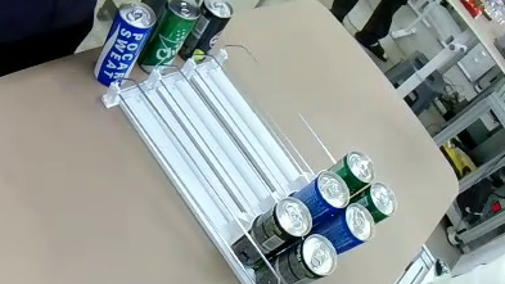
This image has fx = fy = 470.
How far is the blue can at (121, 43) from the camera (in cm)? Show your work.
Actual span ≈ 5.0 cm
Opposite edges: (106, 37), (140, 51)
Span in pixels = √((140 - 106)² + (51 - 37)²) = 37 px
Depth = focal length × actual span / span in pixels = 470 × 5.0 / 37 = 63.5 cm
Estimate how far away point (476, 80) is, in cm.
313.0
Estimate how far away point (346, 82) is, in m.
0.95
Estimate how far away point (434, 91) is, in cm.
217.2
